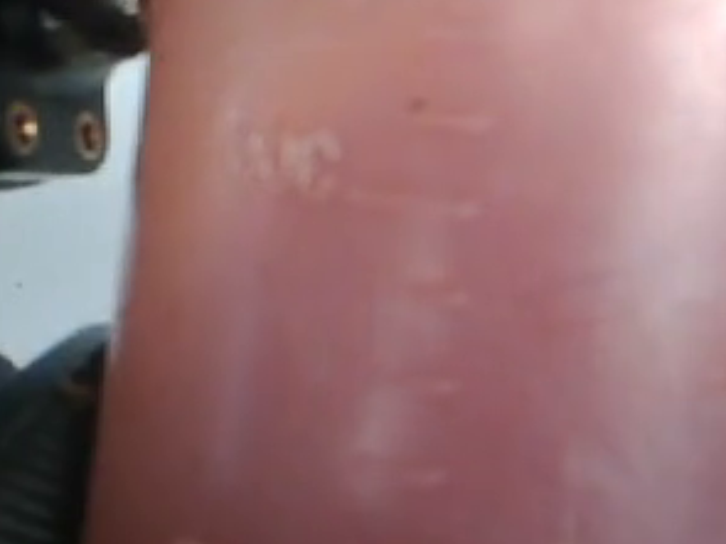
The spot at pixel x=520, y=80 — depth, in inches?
2.8 in from the camera.

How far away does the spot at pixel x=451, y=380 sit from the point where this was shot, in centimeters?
Close to 7.3 cm.

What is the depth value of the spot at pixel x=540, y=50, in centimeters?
Estimated at 7.1 cm.

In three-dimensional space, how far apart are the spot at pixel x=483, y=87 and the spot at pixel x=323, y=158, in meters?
That's roughly 0.011 m.

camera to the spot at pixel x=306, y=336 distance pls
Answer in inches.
3.0 in, roughly.

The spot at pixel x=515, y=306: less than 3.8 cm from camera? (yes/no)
No.

